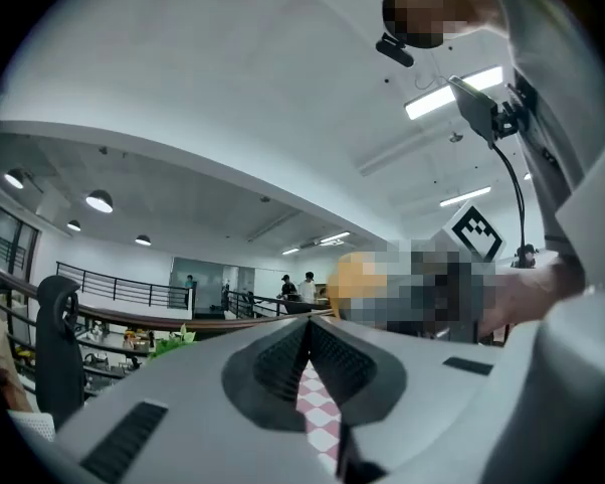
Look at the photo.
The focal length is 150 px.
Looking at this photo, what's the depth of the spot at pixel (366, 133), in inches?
85.0 inches
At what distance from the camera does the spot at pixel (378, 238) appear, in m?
2.786 metres
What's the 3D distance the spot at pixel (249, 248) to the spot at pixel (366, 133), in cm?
550.0 centimetres
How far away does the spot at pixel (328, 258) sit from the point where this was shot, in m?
5.893 metres
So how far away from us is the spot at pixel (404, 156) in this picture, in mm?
2217 millimetres
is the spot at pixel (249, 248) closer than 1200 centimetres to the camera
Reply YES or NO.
YES
